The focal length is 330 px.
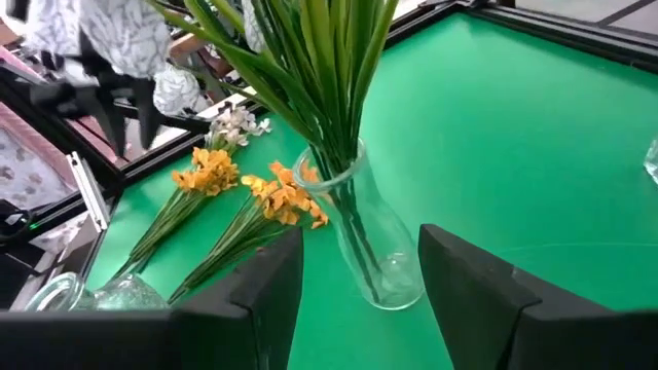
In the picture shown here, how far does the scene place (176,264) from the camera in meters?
0.413

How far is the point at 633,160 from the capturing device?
0.270 metres

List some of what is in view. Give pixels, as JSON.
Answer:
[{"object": "slim clear vase", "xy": [362, 247]}]

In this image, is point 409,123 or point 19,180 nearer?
point 409,123

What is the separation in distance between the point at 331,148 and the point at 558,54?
38.7cm

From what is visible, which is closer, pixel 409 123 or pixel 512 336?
pixel 512 336

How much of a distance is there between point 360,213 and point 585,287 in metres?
0.161

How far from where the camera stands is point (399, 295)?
0.259 m

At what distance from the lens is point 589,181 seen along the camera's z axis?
0.273 m

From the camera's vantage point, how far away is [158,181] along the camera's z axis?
60.5 cm

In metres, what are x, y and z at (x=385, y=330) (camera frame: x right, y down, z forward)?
(0.043, 0.112, 0.254)

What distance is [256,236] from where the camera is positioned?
37.4 cm

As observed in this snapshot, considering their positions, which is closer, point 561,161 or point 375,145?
point 561,161

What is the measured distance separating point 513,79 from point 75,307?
486 millimetres

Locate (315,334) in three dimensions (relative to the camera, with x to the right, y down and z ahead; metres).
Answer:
(-0.011, 0.124, 0.274)

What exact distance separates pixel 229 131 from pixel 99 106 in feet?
0.689

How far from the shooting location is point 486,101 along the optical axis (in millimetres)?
395

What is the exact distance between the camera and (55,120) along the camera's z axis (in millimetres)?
552
